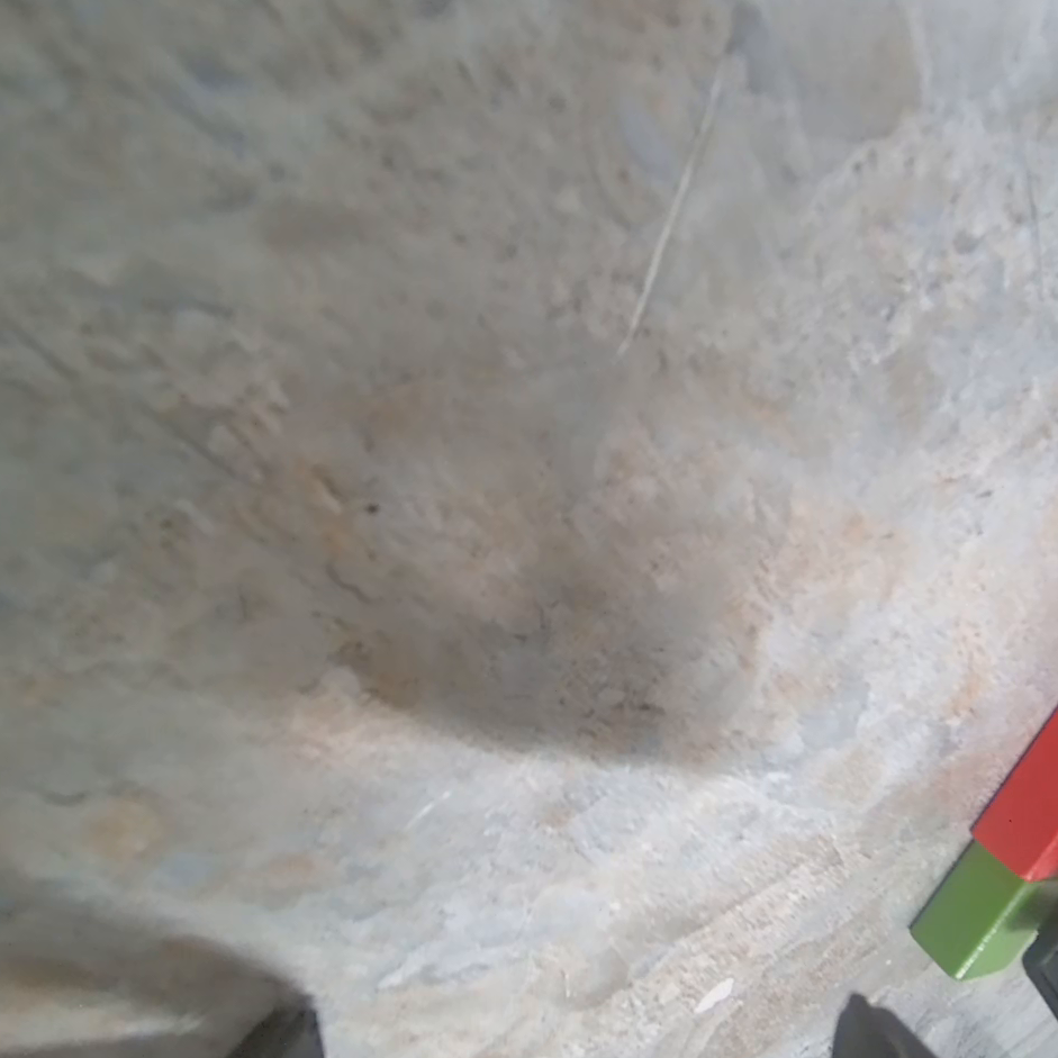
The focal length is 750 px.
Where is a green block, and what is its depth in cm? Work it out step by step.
Position in the image: (982, 918)
Opposite edges: (944, 878), (1030, 940)
Apparent size = √((1030 - 944)² + (940 - 878)²) = 106 px
Real size ≈ 2.6 cm
Distance = focal length × real size / apparent size = 750 × 2.6 / 106 = 18.4 cm
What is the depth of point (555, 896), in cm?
10.4
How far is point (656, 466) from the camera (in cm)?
7.7
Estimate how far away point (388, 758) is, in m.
0.078
